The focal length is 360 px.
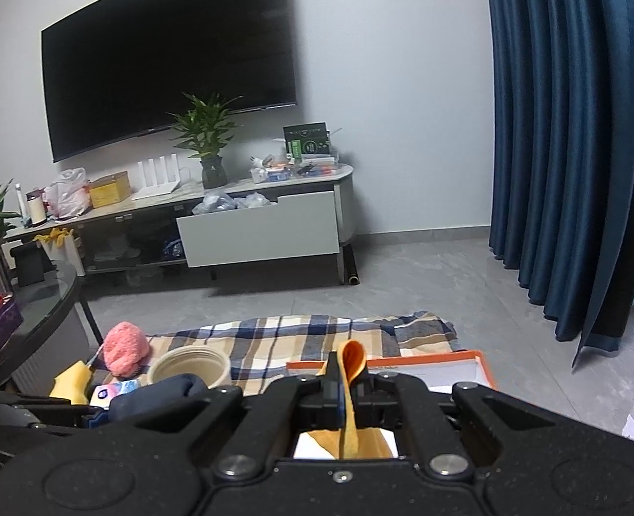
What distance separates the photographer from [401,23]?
138.1 cm

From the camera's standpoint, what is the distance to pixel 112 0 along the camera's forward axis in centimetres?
127.2

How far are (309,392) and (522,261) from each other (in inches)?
56.79

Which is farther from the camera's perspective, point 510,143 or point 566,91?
point 510,143

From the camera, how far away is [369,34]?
1418 mm

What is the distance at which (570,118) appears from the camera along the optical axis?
0.82 m

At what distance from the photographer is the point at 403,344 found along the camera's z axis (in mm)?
479

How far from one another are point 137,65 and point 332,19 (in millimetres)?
945

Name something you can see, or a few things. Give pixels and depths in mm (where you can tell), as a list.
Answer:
- box (439, 361): 386 mm
- TV cabinet (263, 222): 1315 mm
- glass table (43, 300)

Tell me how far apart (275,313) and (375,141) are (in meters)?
0.90

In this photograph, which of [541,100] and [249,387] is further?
[541,100]

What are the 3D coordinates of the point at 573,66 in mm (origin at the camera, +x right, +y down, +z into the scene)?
(723, -568, 741)

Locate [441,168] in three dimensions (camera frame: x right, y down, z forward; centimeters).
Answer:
(59.7, -43.6, 164.7)

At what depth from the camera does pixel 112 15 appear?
130.7 cm

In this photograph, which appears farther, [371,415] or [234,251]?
[234,251]

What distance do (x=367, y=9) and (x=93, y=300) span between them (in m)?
1.95

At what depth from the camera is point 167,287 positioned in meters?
1.68

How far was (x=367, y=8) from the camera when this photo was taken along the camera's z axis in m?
1.37
